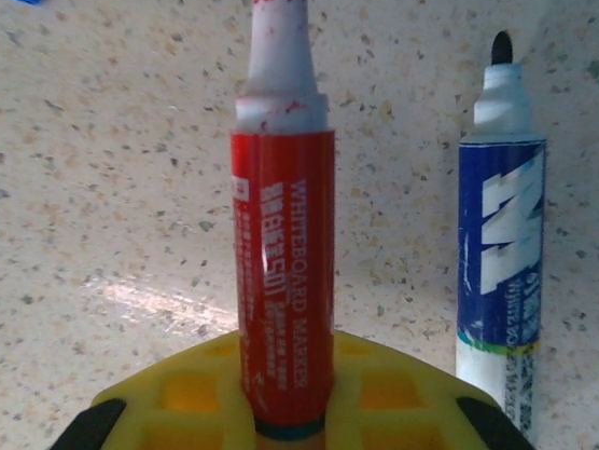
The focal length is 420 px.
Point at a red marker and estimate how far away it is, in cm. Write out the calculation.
Pixel: (283, 139)
Edges: (233, 186), (333, 186)
Size in the image = 333 - 233 = 100 px
True size: about 1.4 cm
Depth = focal length * true size / size in the image = 420 * 1.4 / 100 = 5.9 cm
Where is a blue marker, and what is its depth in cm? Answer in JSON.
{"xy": [503, 153], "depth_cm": 9.3}
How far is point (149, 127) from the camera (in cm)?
12.5
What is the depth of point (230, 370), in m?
0.07
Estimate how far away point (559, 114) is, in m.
0.11
